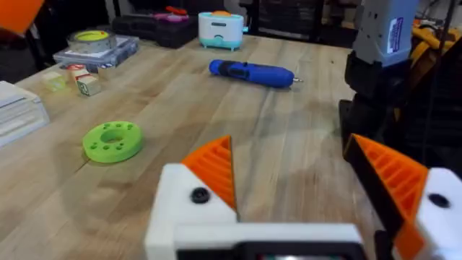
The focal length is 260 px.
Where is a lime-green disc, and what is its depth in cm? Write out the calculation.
Pixel: (112, 141)
Opposite edges: (83, 141), (141, 141)
Size in pixels = 141 − 83 = 58 px
Physical size ≈ 8.7 cm
Distance = focal length × physical size / size in pixels = 260 × 8.7 / 58 = 39.0 cm
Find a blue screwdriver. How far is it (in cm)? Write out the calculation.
Pixel: (271, 76)
Opposite edges: (210, 64), (299, 81)
Size in pixels = √((299 − 210)² + (81 − 64)²) = 91 px
Physical size ≈ 22.3 cm
Distance = focal length × physical size / size in pixels = 260 × 22.3 / 91 = 63.7 cm
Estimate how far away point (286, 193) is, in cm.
36.7
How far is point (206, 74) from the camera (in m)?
0.665
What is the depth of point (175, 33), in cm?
76.1
